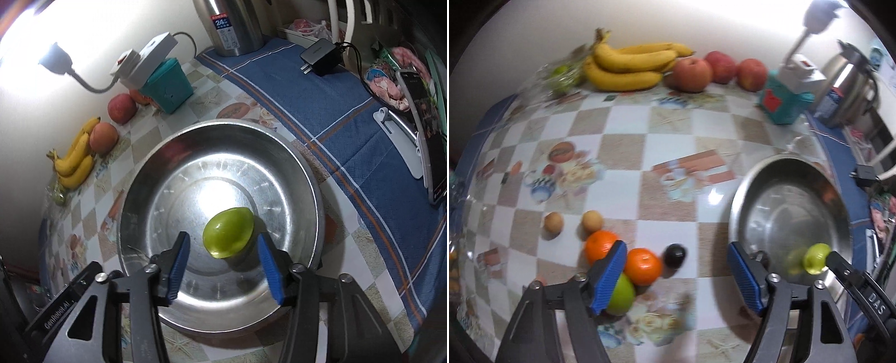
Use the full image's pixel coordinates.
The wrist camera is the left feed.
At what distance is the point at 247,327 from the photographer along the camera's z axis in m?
0.109

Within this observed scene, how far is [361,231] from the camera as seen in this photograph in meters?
0.127

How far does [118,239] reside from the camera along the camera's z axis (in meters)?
0.186

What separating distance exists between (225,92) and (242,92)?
0.032m

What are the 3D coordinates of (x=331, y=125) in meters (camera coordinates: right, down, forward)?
(0.139, -0.086, 0.175)

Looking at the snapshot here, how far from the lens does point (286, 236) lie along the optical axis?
0.153 metres

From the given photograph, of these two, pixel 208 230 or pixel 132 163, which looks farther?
pixel 132 163

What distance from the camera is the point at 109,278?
6.3 cm

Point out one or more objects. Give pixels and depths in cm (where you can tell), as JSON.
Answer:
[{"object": "steel flask", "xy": [234, 25]}, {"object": "thin stem", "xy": [137, 249], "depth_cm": 19.2}, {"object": "blue cloth", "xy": [349, 111], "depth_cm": 17.1}, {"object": "green mango", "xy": [228, 233], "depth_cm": 14.0}, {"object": "steel bowl", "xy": [302, 173], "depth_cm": 14.1}]

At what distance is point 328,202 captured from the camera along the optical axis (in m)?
0.150

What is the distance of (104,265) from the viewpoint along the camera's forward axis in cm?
22.4

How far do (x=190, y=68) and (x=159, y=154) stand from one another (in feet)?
0.928

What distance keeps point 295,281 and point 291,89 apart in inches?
10.18

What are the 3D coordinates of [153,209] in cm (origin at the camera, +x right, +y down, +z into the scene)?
(-9.4, 2.3, 21.9)

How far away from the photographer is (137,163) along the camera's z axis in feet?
0.868

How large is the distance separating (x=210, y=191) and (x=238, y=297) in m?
0.124

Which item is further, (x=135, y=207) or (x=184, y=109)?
(x=184, y=109)

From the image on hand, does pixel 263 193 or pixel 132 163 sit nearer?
pixel 263 193
